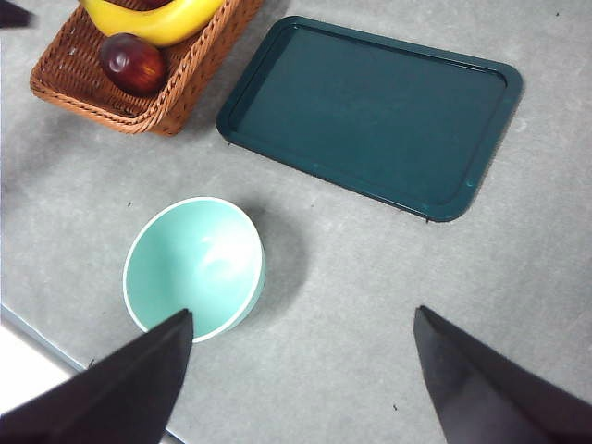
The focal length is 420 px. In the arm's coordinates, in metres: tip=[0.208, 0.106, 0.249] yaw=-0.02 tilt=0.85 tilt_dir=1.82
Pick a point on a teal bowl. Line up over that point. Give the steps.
Teal bowl: pixel (194, 267)
Going straight down, the gripper lands at: (386, 380)
Offset right in the picture ≈ -0.168 m
Offset up in the picture ≈ 0.098 m
Picture right, in the arm's axes = (cos(yaw), sin(yaw)) = (cos(-0.02), sin(-0.02)) = (1.000, -0.020)
Picture up, in the arm's axes = (-sin(yaw), cos(yaw)) = (0.020, 1.000)
Move = offset right × picture right + offset up × picture up = -0.168 × (1.000, -0.020) + 0.098 × (0.020, 1.000) = (-0.166, 0.101) m
New position = tip + move = (0.208, 0.106) + (-0.166, 0.101) = (0.042, 0.207) m
Length of the move = √((-0.166)² + 0.101²) = 0.194 m
Already lined up (within 0.02 m)? 0.194 ≥ 0.02, so no
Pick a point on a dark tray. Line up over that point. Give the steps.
Dark tray: pixel (371, 116)
Going straight down, the gripper lands at: (386, 380)
Offset right in the picture ≈ 0.004 m
Offset up in the picture ≈ 0.236 m
Picture right, in the arm's axes = (cos(yaw), sin(yaw)) = (cos(-0.02), sin(-0.02)) = (1.000, -0.020)
Picture up, in the arm's axes = (-sin(yaw), cos(yaw)) = (0.020, 1.000)
Move = offset right × picture right + offset up × picture up = 0.004 × (1.000, -0.020) + 0.236 × (0.020, 1.000) = (0.009, 0.236) m
New position = tip + move = (0.208, 0.106) + (0.009, 0.236) = (0.217, 0.342) m
Length of the move = √(0.009² + 0.236²) = 0.236 m
Already lined up (within 0.02 m)? 0.236 ≥ 0.02, so no
